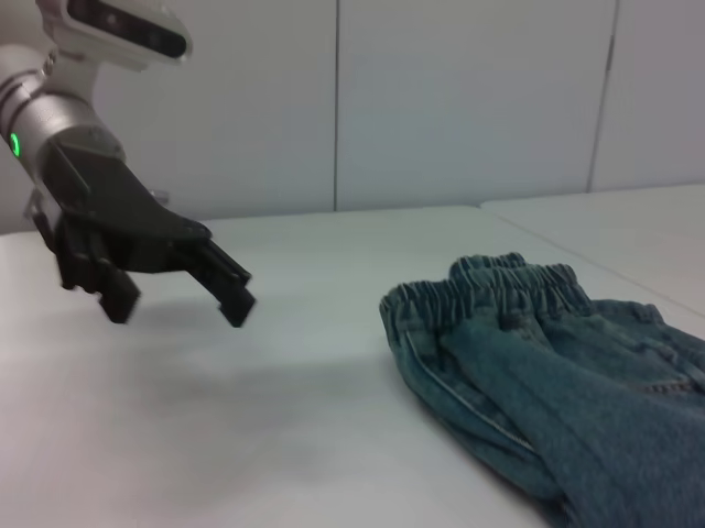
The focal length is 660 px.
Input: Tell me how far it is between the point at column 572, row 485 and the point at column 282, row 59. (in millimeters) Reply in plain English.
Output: That's roughly 587 mm.
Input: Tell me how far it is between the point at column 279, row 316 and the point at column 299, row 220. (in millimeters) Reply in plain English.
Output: That's roughly 285 mm.
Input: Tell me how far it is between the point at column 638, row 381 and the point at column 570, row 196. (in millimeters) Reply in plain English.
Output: That's roughly 556 mm.
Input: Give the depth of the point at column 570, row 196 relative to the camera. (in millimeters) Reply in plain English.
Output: That's 941 mm.
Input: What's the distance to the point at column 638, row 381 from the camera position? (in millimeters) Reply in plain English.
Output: 425 mm.
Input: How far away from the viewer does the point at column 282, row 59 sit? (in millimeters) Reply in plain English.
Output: 761 mm from the camera.
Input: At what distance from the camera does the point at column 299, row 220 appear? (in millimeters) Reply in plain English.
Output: Around 808 mm.
